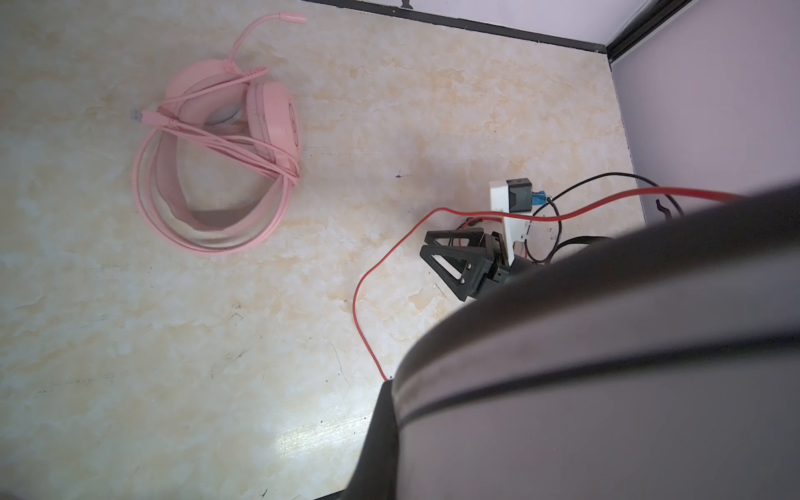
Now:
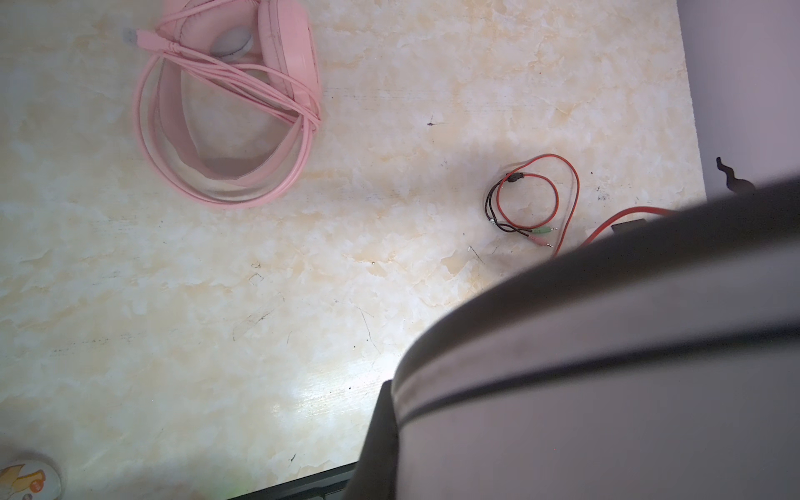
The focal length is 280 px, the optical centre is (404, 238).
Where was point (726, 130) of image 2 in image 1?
[661, 176]
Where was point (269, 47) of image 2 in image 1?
[254, 122]
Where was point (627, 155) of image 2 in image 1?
[575, 200]
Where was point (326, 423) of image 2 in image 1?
[298, 457]
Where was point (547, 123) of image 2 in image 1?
[502, 173]
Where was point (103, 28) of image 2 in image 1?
[111, 100]
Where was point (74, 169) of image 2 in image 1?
[73, 222]
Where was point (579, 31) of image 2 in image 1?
[528, 95]
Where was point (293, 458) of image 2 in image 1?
[264, 493]
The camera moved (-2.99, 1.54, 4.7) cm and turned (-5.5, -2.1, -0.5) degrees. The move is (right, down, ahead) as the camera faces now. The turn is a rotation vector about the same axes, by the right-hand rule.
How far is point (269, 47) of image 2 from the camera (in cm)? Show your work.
Same point in image 1: (254, 122)
Lens distortion: small, but non-square pixels can throw off triangulation
Depth by eye ≈ 27.1 cm
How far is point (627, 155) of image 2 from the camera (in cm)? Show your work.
Same point in image 1: (575, 200)
Lens distortion: small
Without the rotation = (575, 200) rotated by (5.5, 2.1, 0.5) degrees = (593, 173)
Parallax in x = 593 - 627 = -34 px
Pixels from centre = 593 - 404 = 189 px
Depth = (focal length * move right - pixels from centre * move ahead) / parallax = (280 * (-2.99) - 189 * 4.7) / (-34) = (-837.2 - 888.3) / (-34) = -1725.5 / (-34) = 50.8 cm
